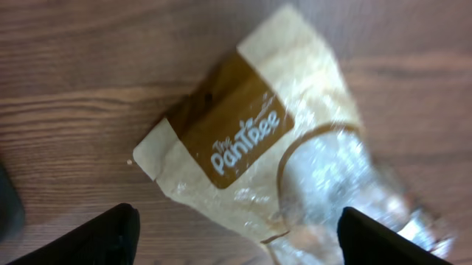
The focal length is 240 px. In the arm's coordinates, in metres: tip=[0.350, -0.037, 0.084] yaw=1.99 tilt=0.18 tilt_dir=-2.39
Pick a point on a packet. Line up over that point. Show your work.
Packet: at (253, 154)
Where the gripper would land: (241, 153)
Offset right in the image ≈ 0.009 m
Offset up in the image ≈ -0.001 m
Image right, in the arm's axes = (cos(yaw), sin(yaw)) = (cos(1.99), sin(1.99)) = (-0.407, 0.913)
Image up, in the arm's axes = (-sin(yaw), cos(yaw)) = (-0.913, -0.407)
Move = offset right × image right + offset up × image up = 0.009 × (-0.407, 0.913) + (-0.001) × (-0.913, -0.407) = (-0.003, 0.009) m
New position = tip + move = (0.350, -0.037) + (-0.003, 0.009) = (0.347, -0.028) m
Distance to move = √((-0.003)² + 0.009²) = 0.009 m
Lined up already (within 0.02 m)? 0.009 < 0.02, so yes
